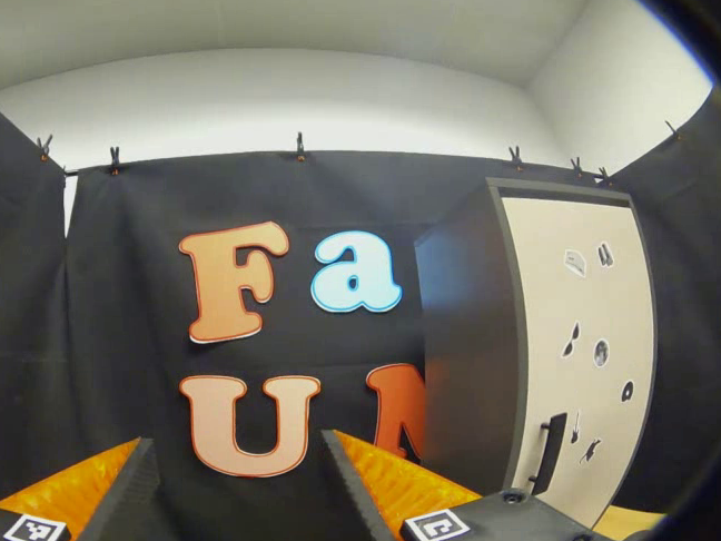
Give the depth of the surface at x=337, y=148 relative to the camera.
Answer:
The surface at x=337, y=148 sits about 1068 millimeters away.
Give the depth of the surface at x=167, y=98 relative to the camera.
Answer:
The surface at x=167, y=98 sits about 1283 millimeters away.
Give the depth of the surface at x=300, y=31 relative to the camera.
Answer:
The surface at x=300, y=31 sits about 1516 millimeters away.
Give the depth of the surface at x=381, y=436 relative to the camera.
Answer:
The surface at x=381, y=436 sits about 787 millimeters away.
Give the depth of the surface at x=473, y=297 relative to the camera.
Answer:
The surface at x=473, y=297 sits about 571 millimeters away.
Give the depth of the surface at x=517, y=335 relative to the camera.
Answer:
The surface at x=517, y=335 sits about 450 millimeters away.
